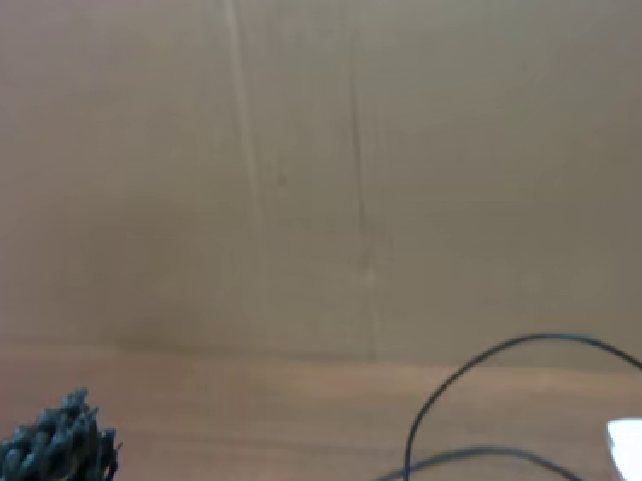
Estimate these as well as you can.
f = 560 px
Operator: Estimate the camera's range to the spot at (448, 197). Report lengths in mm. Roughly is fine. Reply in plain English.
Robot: Around 611 millimetres.
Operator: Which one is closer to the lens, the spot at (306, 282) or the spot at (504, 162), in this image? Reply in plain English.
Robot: That's the spot at (504, 162).
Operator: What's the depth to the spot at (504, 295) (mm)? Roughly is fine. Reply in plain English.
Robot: Looks like 629 millimetres.
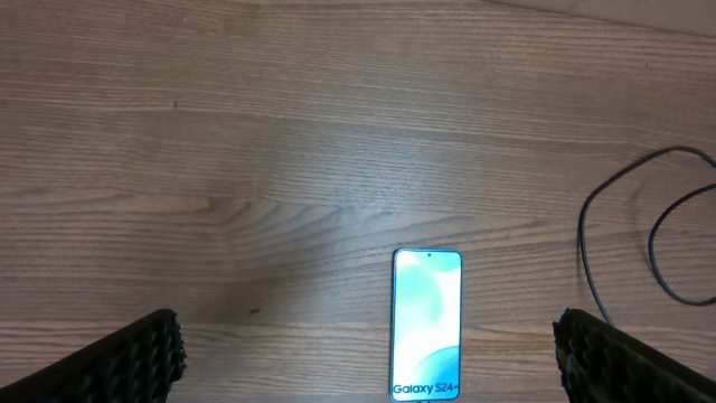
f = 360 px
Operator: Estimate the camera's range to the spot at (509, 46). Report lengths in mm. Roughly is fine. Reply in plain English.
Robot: Around 425 millimetres.
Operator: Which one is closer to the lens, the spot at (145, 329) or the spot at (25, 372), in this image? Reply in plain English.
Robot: That's the spot at (145, 329).
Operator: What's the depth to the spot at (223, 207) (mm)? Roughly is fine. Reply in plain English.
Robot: Looks like 363 millimetres.
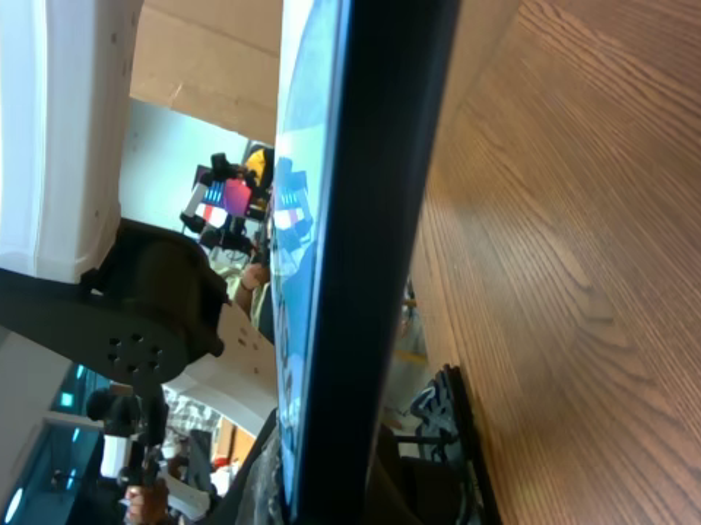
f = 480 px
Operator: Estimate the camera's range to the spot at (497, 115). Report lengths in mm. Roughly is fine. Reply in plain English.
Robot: Around 670 millimetres.
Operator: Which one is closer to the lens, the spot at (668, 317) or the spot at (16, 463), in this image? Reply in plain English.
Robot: That's the spot at (668, 317).
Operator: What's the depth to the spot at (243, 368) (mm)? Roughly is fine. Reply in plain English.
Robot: Looks like 325 millimetres.
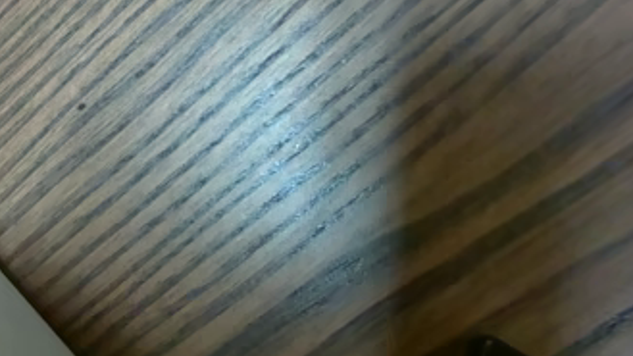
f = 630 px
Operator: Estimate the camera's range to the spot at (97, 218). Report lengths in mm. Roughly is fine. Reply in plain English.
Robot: Around 114 millimetres.
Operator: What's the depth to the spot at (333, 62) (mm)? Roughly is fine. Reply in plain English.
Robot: Looks like 107 millimetres.
